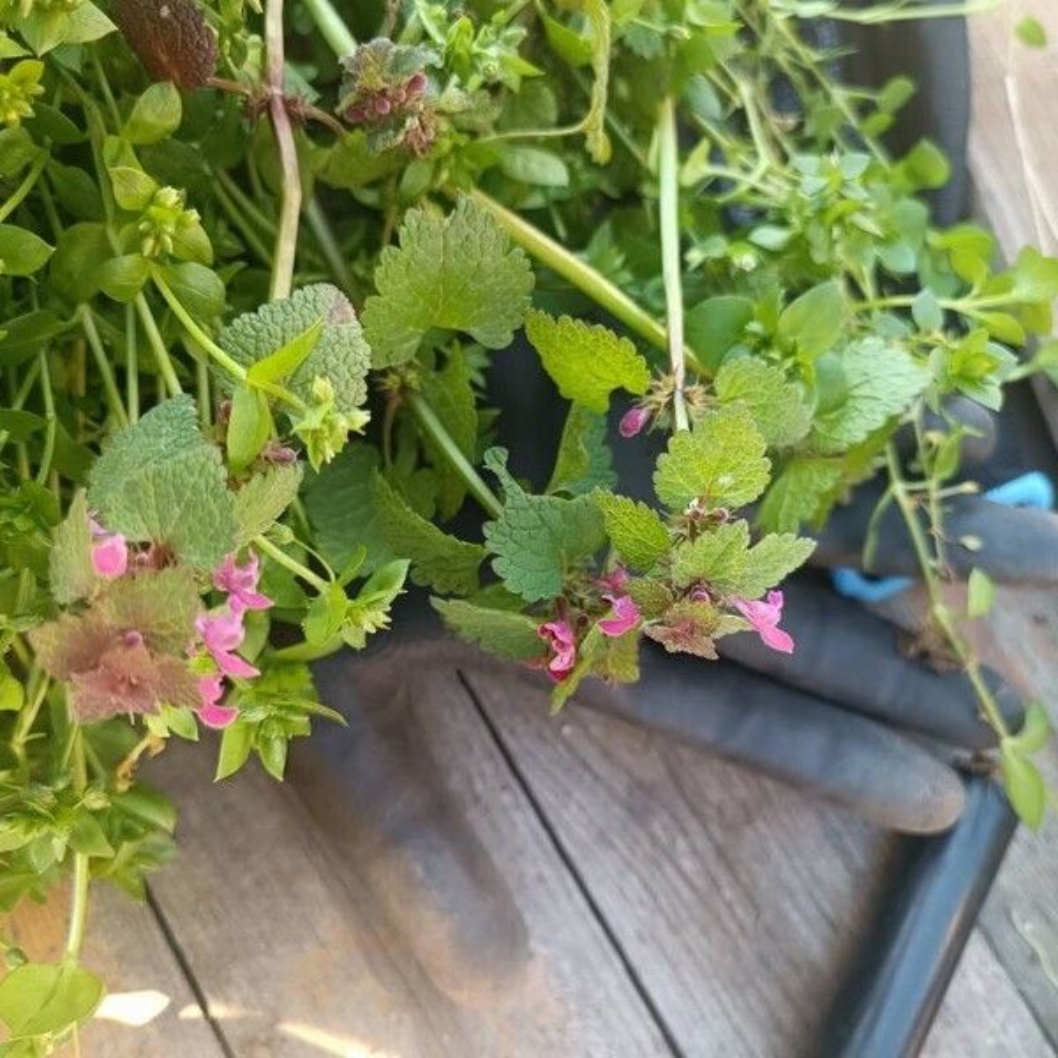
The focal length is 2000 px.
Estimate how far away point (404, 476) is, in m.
0.45
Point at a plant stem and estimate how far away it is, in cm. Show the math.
Position in the image: (672, 258)
Endpoints: (665, 99), (679, 427)
Size in the image = sqrt((679 - 665)^2 + (427 - 99)^2) = 328 px
Real size: about 7.3 cm
Depth = focal length * real size / size in the image = 2000 * 7.3 / 328 = 44.5 cm
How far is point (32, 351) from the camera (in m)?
0.41
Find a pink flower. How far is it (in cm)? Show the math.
Position in the image: (224, 640)
Endpoints: (210, 614), (244, 678)
Size in the image = sqrt((244 - 210)^2 + (678 - 614)^2) = 72 px
Real size: about 1.3 cm
Depth = focal length * real size / size in the image = 2000 * 1.3 / 72 = 36.1 cm
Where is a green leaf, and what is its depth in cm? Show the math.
Position in the image: (166, 485)
Endpoints: (129, 425), (216, 565)
Size in the image = sqrt((216 - 129)^2 + (565 - 425)^2) = 165 px
Real size: about 2.8 cm
Depth = focal length * real size / size in the image = 2000 * 2.8 / 165 = 33.9 cm
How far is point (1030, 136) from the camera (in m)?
0.65
